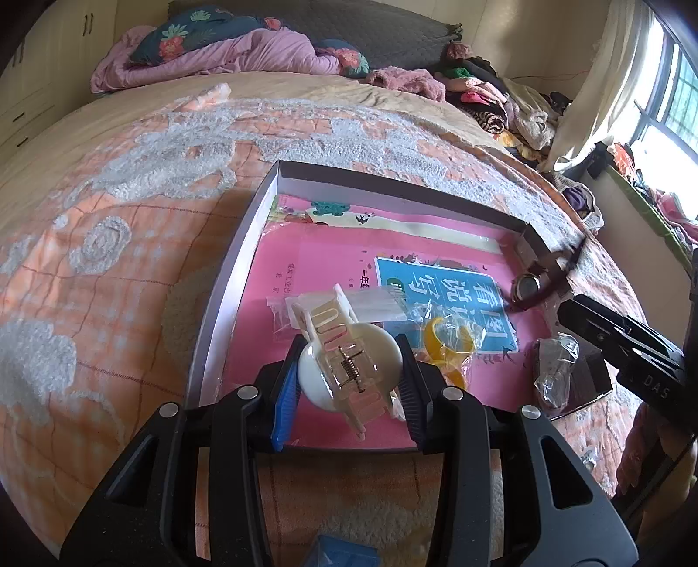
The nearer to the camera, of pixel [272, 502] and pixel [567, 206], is pixel [272, 502].
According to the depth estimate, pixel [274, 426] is 0.065 m from the camera.
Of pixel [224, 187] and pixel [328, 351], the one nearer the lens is pixel [328, 351].
